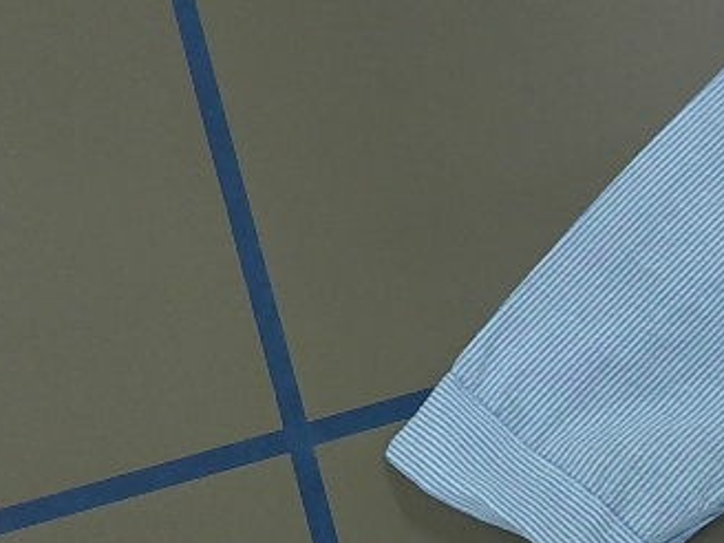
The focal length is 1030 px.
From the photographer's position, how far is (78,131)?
18.28 inches

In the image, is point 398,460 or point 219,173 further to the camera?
point 219,173

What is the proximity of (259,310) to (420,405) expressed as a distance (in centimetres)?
7.9

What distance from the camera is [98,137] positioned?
463 millimetres

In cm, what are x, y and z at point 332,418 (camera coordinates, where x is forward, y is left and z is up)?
(42.4, 1.2, -6.1)

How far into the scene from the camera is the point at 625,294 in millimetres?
423

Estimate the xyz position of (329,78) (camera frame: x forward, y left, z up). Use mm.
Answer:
(460, 13, 84)

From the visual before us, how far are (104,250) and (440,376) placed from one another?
15.2 centimetres

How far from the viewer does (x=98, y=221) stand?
0.453 meters

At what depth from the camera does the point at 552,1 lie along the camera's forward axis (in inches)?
18.13

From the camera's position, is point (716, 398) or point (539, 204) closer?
point (716, 398)

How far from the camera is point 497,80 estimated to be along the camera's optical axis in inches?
17.87

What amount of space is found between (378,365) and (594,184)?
0.121 m

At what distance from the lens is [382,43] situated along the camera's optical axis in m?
0.462

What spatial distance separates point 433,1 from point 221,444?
0.703ft

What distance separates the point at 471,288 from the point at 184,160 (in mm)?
135

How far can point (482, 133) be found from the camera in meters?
0.449

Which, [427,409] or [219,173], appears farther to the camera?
[219,173]

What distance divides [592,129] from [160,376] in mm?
212

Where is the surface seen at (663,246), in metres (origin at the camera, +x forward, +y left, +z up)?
(0.427, -0.127, 0.011)

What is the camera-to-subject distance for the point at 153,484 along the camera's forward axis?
0.424m
